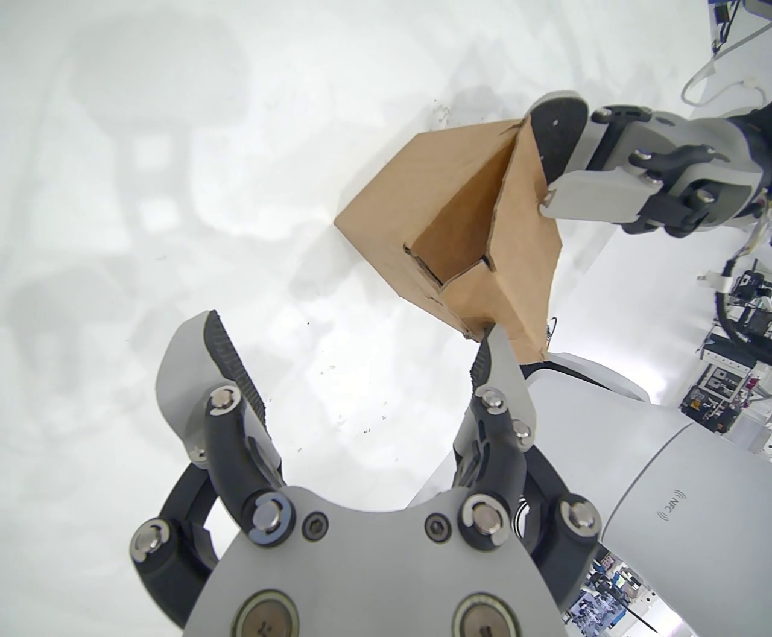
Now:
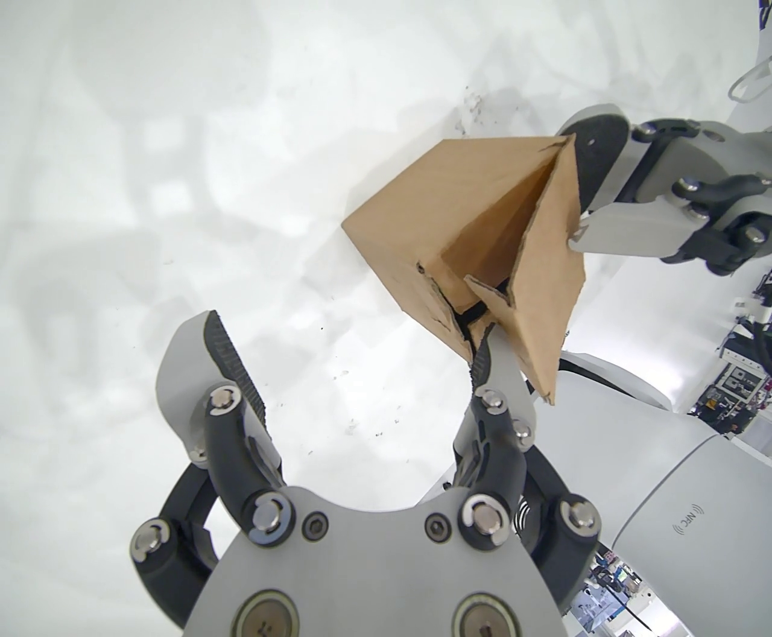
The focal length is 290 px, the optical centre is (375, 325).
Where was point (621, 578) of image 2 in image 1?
[619, 584]
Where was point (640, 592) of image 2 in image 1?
[639, 597]
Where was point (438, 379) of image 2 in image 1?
[422, 374]
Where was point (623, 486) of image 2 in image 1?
[607, 476]
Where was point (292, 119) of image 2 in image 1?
[276, 127]
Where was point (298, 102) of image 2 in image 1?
[282, 112]
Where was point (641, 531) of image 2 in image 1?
[627, 520]
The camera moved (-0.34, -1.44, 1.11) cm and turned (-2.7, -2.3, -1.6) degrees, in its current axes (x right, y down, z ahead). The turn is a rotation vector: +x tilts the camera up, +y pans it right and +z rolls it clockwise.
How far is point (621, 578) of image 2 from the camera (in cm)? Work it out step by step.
Match in image 1: (619, 584)
Lens distortion: too large to triangulate
Estimated depth ~ 439.0 cm
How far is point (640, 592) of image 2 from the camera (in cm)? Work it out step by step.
Match in image 1: (639, 597)
Lens distortion: too large to triangulate
Estimated depth ~ 451.0 cm
